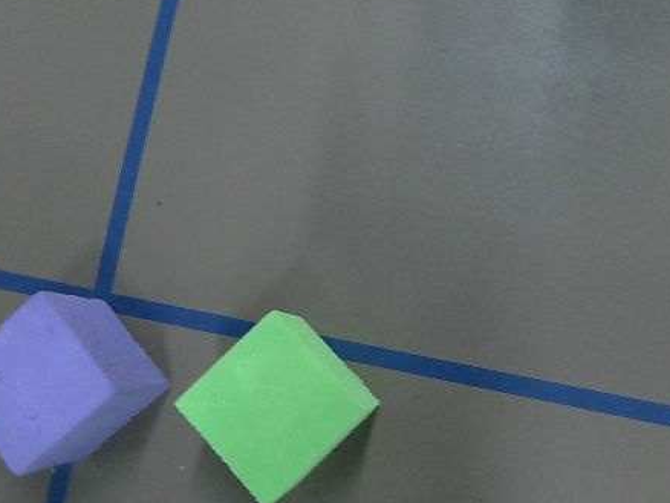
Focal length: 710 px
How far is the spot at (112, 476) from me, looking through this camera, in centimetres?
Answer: 35.5
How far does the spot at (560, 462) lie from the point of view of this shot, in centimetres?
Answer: 31.5
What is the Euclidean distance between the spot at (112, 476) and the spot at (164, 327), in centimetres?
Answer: 7.8
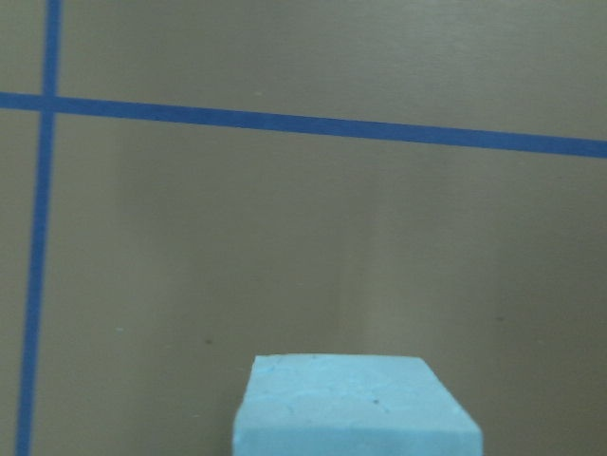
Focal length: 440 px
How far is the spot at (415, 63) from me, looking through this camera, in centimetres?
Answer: 25.5
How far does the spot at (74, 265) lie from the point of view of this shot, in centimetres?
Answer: 26.7
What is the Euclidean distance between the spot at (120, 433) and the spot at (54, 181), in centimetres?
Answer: 15.9
